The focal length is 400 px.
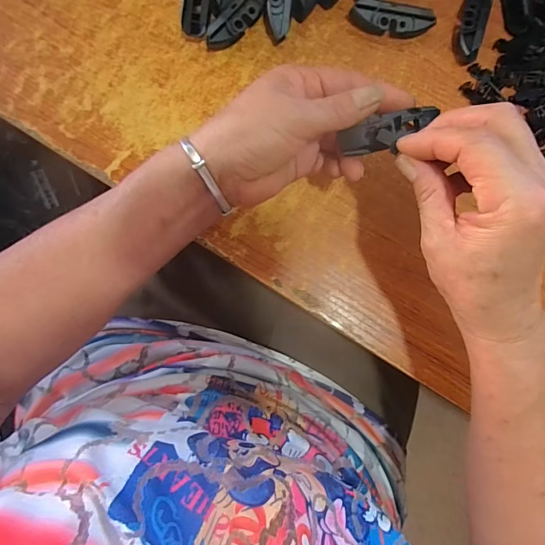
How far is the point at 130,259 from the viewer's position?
0.265 meters

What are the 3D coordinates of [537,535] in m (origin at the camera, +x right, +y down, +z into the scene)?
(0.161, 0.159, 0.231)

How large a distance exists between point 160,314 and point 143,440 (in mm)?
196

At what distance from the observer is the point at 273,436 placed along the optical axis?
0.967ft

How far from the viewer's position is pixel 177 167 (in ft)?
0.812

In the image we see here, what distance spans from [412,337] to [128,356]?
26.3 centimetres

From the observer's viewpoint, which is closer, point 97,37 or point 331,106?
point 331,106

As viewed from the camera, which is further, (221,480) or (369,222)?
(369,222)

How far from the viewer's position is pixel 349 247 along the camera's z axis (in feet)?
1.101

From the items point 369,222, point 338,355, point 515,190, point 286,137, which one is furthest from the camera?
point 338,355

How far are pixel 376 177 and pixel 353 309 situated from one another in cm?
11.5

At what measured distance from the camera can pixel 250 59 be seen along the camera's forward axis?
34.0 centimetres

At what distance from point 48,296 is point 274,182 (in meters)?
0.160

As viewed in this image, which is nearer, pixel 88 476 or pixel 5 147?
pixel 88 476

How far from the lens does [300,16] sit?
338 mm

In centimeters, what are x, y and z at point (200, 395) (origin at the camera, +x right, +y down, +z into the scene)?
(-5.2, 9.0, 30.1)

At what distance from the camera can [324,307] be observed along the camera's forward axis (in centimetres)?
33.3

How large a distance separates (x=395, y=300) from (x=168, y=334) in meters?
0.225

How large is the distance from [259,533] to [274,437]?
93mm

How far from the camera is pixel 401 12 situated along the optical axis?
0.321 meters

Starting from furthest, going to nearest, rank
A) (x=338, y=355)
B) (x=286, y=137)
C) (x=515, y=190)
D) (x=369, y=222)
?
(x=338, y=355)
(x=369, y=222)
(x=286, y=137)
(x=515, y=190)

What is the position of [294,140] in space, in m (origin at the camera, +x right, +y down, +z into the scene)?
(0.015, -0.083, 0.247)

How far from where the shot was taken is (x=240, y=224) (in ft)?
1.100
